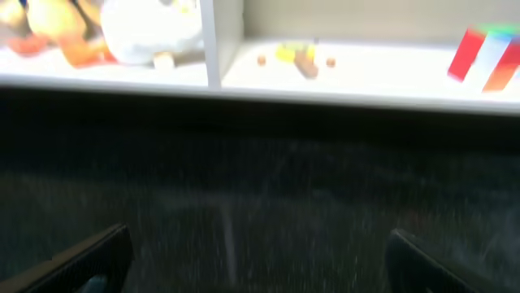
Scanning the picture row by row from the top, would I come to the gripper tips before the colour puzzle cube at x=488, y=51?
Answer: No.
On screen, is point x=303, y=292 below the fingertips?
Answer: Yes.
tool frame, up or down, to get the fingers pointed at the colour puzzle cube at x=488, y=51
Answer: Go up.
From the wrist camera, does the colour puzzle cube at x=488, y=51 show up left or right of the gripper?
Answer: That's right.
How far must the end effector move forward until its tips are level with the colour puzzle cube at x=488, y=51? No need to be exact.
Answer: 20 cm more.
